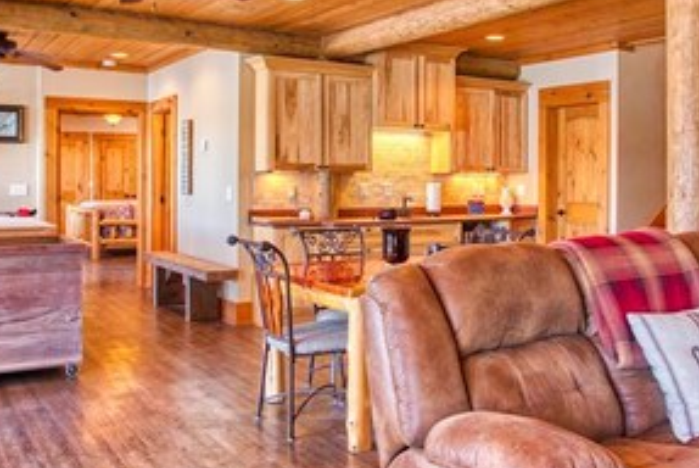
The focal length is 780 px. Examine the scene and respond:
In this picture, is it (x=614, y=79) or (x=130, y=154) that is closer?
(x=614, y=79)

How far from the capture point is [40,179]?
8.72m

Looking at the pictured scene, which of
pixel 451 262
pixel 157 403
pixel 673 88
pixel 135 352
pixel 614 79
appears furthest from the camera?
pixel 614 79

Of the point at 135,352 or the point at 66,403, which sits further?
the point at 135,352

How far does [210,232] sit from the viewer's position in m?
7.49

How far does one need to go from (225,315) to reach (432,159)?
97.8 inches

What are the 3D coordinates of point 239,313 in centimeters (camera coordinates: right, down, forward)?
(-93, 68, 694)

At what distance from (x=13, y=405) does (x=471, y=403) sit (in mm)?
3307

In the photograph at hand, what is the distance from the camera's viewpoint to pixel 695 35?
352cm

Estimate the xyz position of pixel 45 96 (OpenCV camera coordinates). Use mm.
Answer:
(-3242, -1500, 8725)

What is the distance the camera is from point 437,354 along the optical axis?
222cm

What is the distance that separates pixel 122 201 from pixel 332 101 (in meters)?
7.32

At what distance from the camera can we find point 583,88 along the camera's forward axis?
7.39m

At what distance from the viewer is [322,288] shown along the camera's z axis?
386cm

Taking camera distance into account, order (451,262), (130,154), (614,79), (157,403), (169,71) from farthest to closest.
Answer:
(130,154)
(169,71)
(614,79)
(157,403)
(451,262)

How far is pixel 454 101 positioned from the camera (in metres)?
7.41

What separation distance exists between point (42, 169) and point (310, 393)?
5514 millimetres

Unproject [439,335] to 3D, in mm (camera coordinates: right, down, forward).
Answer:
(269, 292, 2258)

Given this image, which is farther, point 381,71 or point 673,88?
point 381,71

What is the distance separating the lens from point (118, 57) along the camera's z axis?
8.36 metres

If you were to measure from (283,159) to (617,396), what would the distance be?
4689 millimetres

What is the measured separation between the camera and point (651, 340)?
2.49m

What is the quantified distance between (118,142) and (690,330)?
12.8m
